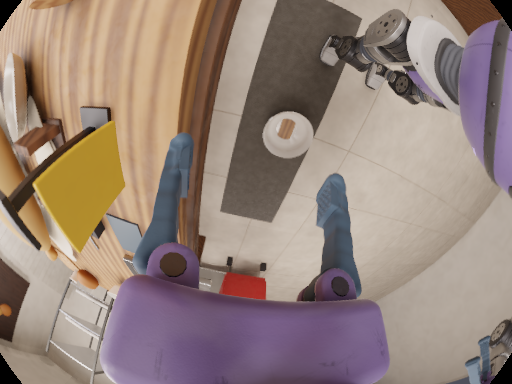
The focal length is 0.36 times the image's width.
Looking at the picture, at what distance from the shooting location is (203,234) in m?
1.90

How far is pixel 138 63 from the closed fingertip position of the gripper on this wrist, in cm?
22.9

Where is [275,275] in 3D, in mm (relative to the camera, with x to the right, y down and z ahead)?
(289, 1236, 2496)

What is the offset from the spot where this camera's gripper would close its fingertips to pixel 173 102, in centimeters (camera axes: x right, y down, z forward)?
(-11.6, -10.3, 7.5)

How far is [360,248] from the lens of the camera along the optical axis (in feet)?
6.63

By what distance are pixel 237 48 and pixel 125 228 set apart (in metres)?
1.03

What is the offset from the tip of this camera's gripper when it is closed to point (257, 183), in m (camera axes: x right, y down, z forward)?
(0.008, -0.048, 1.282)

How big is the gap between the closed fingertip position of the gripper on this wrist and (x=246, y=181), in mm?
1278

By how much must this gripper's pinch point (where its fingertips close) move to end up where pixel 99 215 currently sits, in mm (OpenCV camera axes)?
(-191, 47, 26)

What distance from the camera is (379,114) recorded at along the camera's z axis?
0.98 m

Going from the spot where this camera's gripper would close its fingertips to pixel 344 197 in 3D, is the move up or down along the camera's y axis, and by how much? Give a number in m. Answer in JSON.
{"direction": "down", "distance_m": 0.022}

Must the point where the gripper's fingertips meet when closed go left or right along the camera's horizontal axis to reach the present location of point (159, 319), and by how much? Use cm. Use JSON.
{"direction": "left", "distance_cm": 2.5}

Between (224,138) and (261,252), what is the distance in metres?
1.42

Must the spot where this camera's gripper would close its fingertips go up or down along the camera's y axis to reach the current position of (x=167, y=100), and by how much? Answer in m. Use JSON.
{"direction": "up", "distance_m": 0.107}

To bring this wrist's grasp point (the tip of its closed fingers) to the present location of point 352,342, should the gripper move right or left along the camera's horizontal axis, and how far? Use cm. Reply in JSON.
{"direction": "right", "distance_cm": 2.4}

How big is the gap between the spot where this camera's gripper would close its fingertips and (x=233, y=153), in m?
1.16

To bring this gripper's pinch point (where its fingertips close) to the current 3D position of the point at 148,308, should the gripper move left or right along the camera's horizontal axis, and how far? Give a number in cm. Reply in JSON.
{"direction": "left", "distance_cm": 2.8}

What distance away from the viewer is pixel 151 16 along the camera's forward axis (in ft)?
0.41

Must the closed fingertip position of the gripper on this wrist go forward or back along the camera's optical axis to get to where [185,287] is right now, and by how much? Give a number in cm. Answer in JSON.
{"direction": "back", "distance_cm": 9.3}

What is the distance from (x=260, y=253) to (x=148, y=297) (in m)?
2.17
